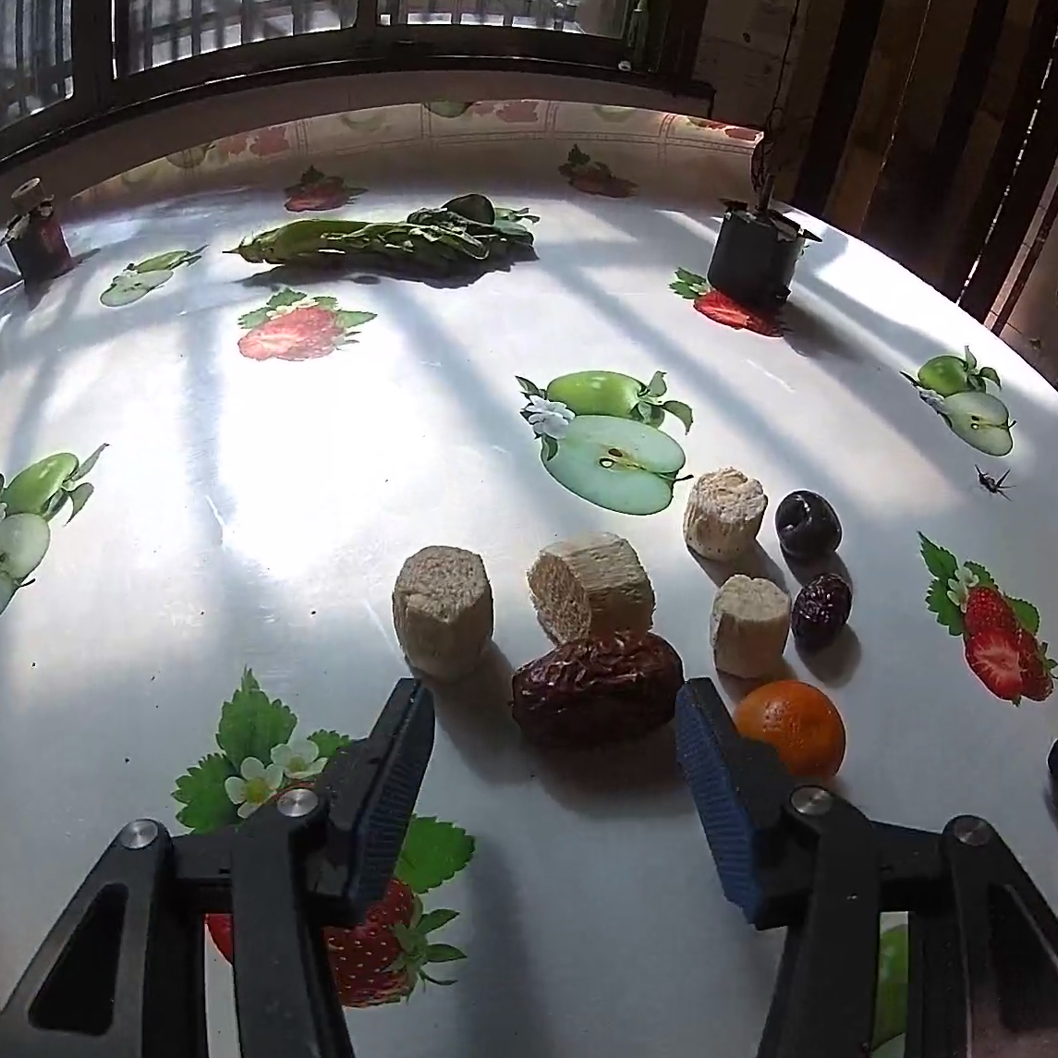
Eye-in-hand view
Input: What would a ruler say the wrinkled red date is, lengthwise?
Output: 4.4 cm
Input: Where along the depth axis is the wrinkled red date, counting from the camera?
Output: 13.4 cm
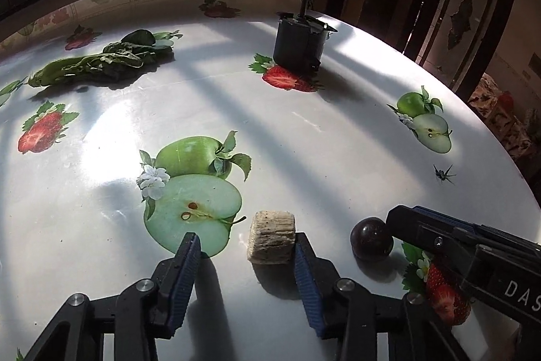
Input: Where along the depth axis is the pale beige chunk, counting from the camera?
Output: 10.7 cm
